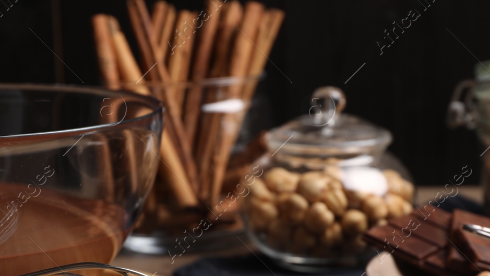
Length of the straight line joining the glass jar with lid @ (325, 187) and the pile of hazelnuts @ (321, 210)? I need it in cm. Number only. 1.6
Could you check if the pile of hazelnuts @ (321, 210) is closer to the camera than 30 centimetres? no
Tell me the distance from the viewpoint to the cinnamon stick @ (234, 92). I need it in cm. Number only. 64.5
For this image, determine the depth of the glass jar with lid @ (325, 187). I need it in cm. Number only. 58.5
Estimate how far the spot at pixel (426, 6) lies from the chocolate bar piece @ (444, 245) in the physical scene. I need it in cm. Number only. 32.3
what is distance of the spot at pixel (426, 6) to the camera
I need it in cm. Number only. 81.0
